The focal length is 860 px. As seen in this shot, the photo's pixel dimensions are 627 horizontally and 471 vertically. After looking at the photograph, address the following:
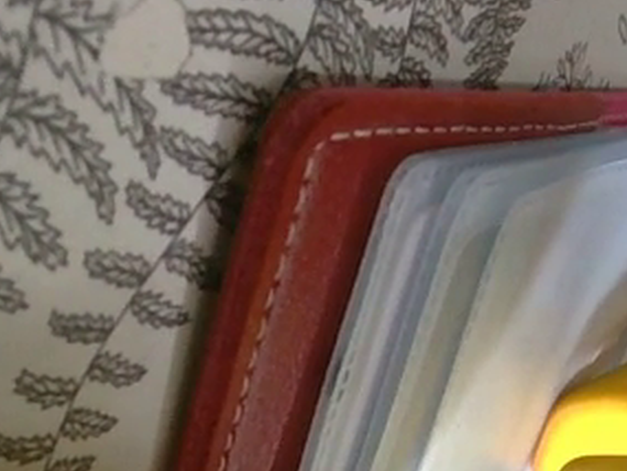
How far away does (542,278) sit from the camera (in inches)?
4.37

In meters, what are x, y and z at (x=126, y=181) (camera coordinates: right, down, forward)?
(-0.013, -0.004, 0.060)

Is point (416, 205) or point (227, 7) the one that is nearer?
point (227, 7)

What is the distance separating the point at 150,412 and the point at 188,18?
0.03m

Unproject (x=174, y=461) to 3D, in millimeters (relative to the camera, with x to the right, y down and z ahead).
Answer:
(-13, 21, 78)

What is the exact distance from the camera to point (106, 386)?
0.07 meters

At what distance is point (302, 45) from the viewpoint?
7.0cm

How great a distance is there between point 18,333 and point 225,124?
0.073ft

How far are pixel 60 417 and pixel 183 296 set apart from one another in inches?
0.56

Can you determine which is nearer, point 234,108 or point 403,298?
point 234,108

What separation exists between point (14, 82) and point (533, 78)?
0.07m

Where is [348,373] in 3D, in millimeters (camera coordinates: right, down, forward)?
(3, 14, 85)

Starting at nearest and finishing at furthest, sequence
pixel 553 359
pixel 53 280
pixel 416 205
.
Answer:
pixel 53 280 < pixel 416 205 < pixel 553 359

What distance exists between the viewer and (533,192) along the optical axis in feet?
0.32

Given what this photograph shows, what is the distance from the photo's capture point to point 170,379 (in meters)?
0.07

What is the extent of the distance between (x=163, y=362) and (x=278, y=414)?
1.5cm

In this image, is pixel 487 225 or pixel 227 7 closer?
pixel 227 7

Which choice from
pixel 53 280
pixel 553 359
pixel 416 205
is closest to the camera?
pixel 53 280

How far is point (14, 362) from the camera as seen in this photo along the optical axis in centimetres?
5.8

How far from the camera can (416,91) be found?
7.9 centimetres

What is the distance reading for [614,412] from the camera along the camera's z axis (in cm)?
13.6

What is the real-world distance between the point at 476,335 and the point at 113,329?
2.04 inches

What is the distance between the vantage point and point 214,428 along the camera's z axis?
0.246ft
